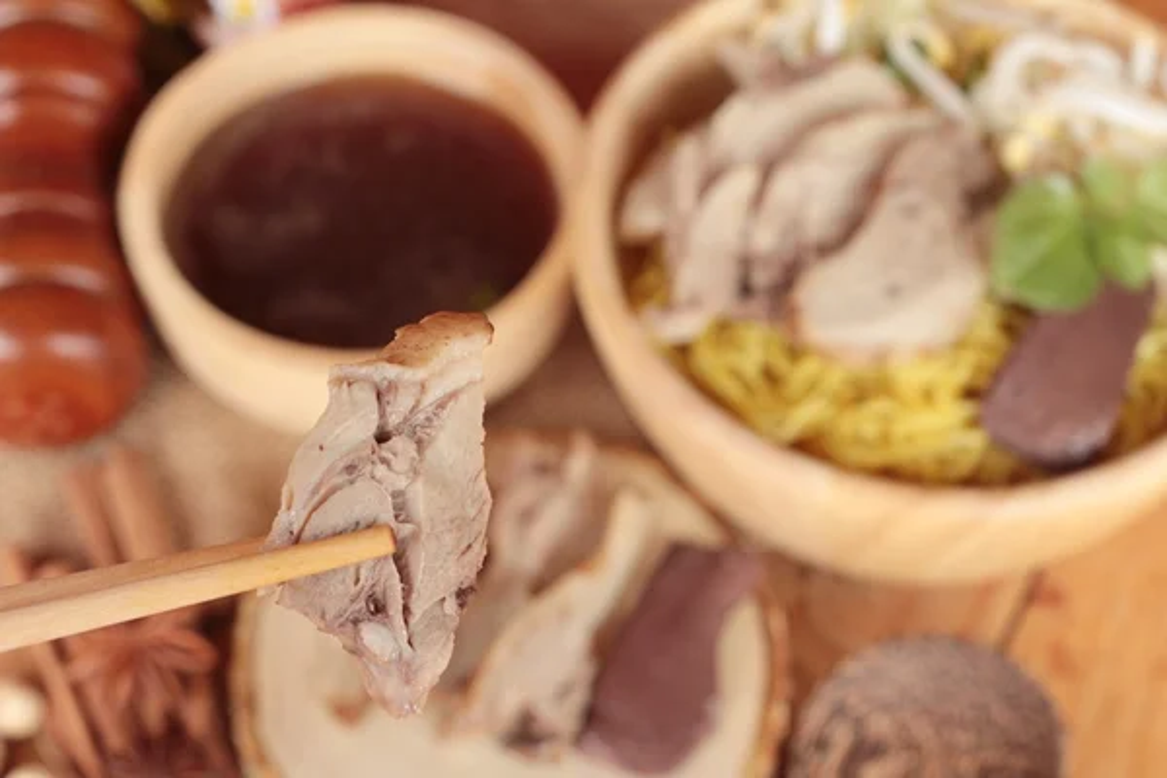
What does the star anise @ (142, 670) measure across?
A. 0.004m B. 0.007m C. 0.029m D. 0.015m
C
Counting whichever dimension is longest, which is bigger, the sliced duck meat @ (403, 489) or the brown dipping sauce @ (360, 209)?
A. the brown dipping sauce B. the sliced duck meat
A
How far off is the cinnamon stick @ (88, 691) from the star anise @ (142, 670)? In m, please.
0.013m
